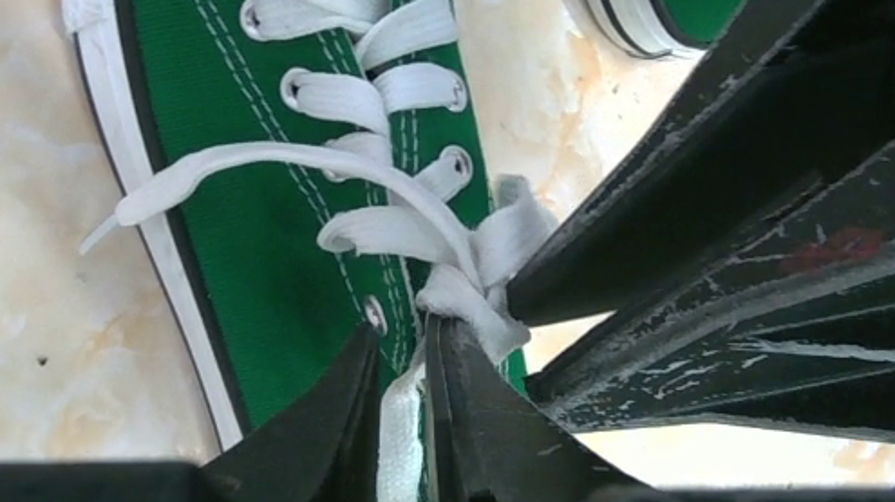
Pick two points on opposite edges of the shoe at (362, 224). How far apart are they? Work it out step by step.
True size: about 8.8 cm
Edge pixels: (149, 246), (537, 206)
Size in pixels = sqrt((537 - 149)^2 + (246 - 206)^2) = 390 px
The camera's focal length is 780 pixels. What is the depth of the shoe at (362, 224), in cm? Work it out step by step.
Distance = focal length * true size / size in pixels = 780 * 8.8 / 390 = 17.6 cm
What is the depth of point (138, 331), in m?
0.191
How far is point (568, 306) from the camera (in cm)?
14.9
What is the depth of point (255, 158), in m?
0.158
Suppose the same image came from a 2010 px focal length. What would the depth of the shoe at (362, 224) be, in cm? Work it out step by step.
Distance = focal length * true size / size in pixels = 2010 * 8.8 / 390 = 45.4 cm
